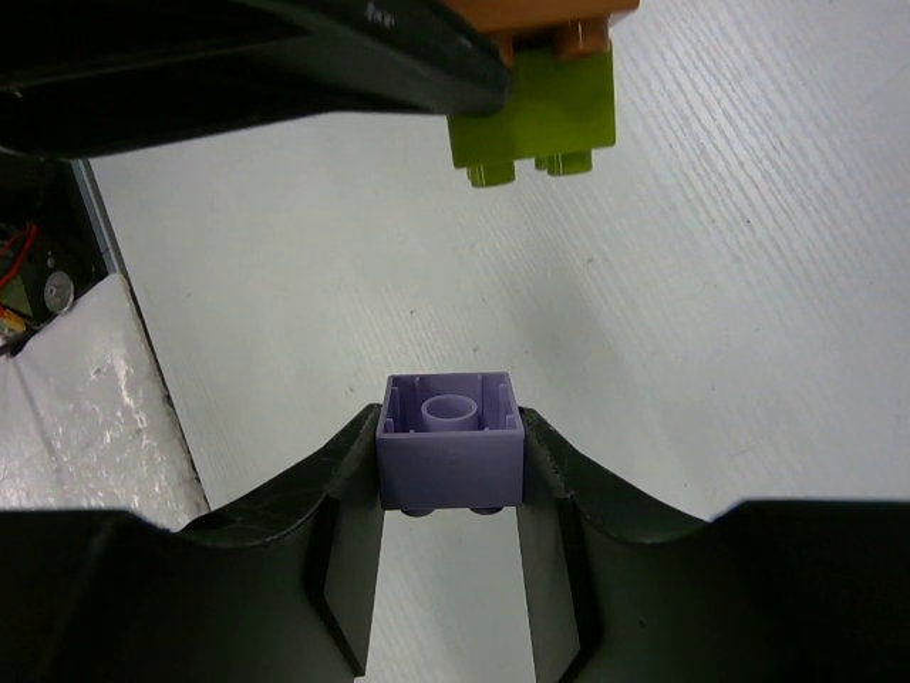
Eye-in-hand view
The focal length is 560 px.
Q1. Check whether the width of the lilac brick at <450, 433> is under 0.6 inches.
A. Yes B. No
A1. B. No

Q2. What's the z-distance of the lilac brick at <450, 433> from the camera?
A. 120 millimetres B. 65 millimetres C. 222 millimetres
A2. A. 120 millimetres

